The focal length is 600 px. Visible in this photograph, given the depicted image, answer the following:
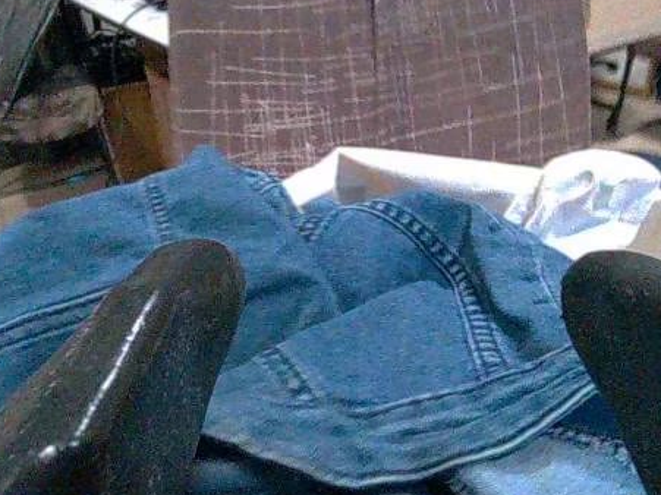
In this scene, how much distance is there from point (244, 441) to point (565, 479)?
89mm

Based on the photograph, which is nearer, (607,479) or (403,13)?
(607,479)

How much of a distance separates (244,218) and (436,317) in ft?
0.306

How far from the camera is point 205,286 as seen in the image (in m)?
0.089

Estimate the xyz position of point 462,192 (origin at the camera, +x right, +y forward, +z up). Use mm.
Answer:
(72, 323, 30)

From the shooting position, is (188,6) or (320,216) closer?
(320,216)

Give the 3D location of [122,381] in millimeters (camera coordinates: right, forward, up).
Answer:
(-22, 64, -14)

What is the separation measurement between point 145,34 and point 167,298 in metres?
0.938

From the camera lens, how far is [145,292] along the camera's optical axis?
7.8cm

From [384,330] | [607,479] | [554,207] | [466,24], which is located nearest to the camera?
[607,479]

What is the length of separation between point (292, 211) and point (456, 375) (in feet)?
0.384

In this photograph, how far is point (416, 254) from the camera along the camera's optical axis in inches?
11.24

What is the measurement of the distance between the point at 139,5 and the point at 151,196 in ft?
3.254

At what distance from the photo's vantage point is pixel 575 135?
463 millimetres

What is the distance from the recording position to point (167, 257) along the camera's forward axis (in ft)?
0.303

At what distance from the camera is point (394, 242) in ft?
0.930

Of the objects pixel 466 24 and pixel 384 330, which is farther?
pixel 466 24

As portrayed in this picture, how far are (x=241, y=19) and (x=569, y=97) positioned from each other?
26.8 centimetres

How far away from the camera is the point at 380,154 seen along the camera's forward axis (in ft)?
1.073

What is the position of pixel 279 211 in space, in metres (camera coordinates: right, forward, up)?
(-0.023, 0.270, 0.016)

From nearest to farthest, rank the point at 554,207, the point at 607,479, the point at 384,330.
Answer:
1. the point at 607,479
2. the point at 384,330
3. the point at 554,207

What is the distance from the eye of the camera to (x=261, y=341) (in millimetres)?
238

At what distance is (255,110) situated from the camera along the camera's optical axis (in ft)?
1.574
